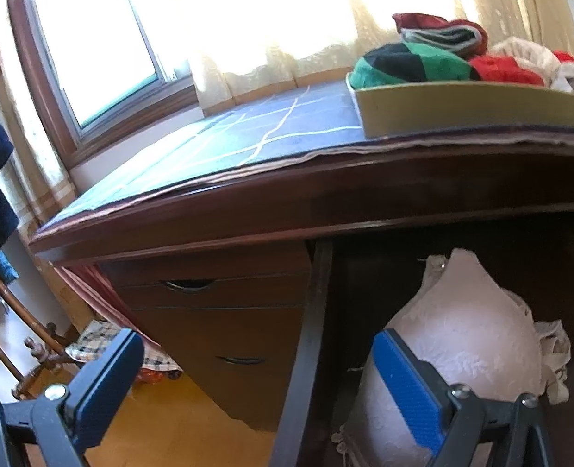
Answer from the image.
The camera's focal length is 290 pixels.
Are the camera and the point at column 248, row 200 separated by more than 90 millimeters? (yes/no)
Yes.
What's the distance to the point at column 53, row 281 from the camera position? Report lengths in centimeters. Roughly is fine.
95 centimeters.
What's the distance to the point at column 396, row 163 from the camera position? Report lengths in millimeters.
145 millimeters.
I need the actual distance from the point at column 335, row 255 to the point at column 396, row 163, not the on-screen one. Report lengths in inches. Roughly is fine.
3 inches.
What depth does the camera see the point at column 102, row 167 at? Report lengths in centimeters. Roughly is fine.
94 centimeters.
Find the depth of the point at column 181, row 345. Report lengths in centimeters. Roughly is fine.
40 centimeters.
